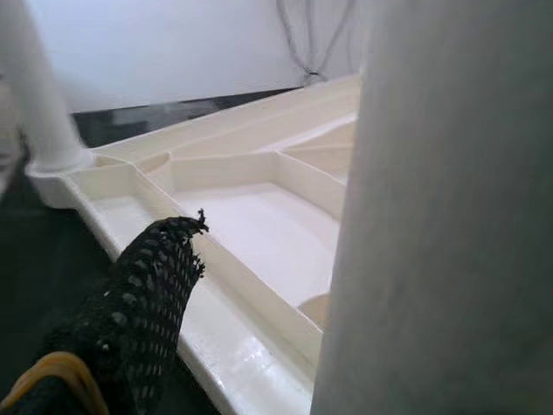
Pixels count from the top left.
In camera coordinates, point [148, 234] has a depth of 0.082 m.
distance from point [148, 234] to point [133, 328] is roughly 0.027 m
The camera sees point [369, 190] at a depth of 0.068 m.
